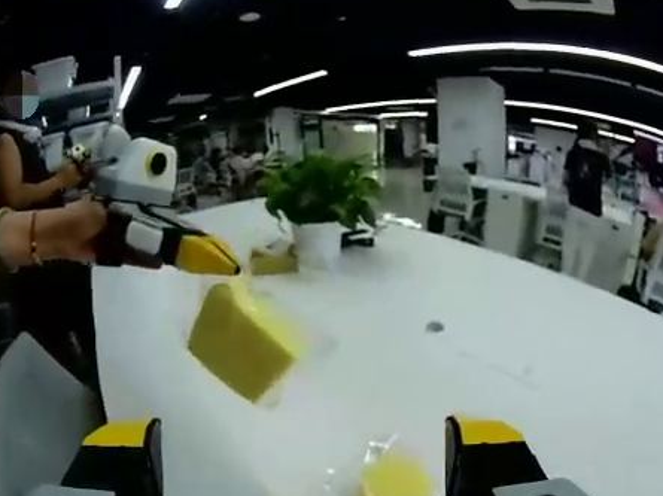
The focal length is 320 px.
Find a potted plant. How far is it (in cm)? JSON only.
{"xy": [324, 192], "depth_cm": 80.7}
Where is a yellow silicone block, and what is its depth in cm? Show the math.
Pixel: (248, 344)
Edges: (204, 302), (280, 378)
Apparent size = √((280 - 204)² + (378 - 302)²) = 107 px
Physical size ≈ 8.6 cm
Depth = focal length · physical size / apparent size = 320 · 8.6 / 107 = 25.7 cm
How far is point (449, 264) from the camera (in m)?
0.876
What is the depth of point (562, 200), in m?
2.004
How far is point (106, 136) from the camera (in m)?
0.235
